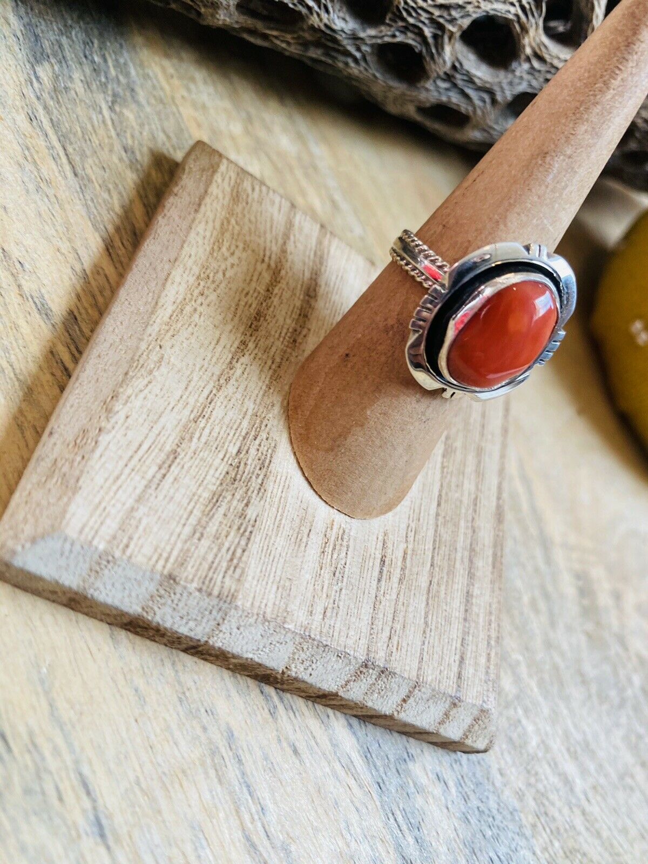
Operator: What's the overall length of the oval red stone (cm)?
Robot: about 1.6 cm
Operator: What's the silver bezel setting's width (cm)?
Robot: about 2.0 cm
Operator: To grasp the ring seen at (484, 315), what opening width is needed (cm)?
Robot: about 2.1 cm
